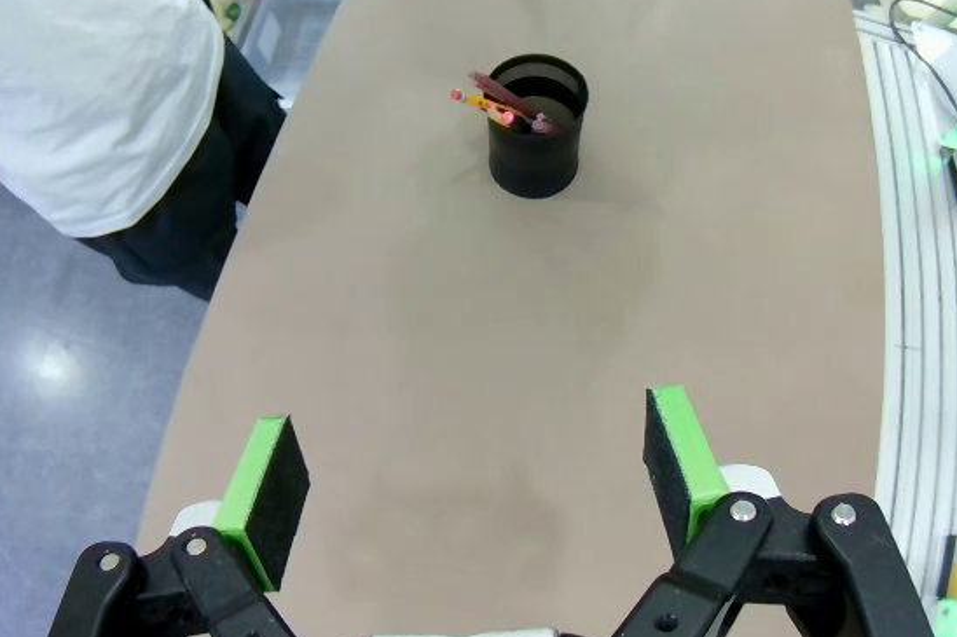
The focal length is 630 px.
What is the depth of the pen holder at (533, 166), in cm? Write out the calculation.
Physical size ≈ 12.3 cm
Edge pixels: (538, 54), (538, 198)
Apparent size = 198 − 54 = 144 px
Distance from the camera = focal length × physical size ÷ apparent size = 630 × 12.3 ÷ 144 = 53.8 cm
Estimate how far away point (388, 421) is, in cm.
48.7
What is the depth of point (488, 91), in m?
0.475
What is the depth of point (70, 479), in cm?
139.8
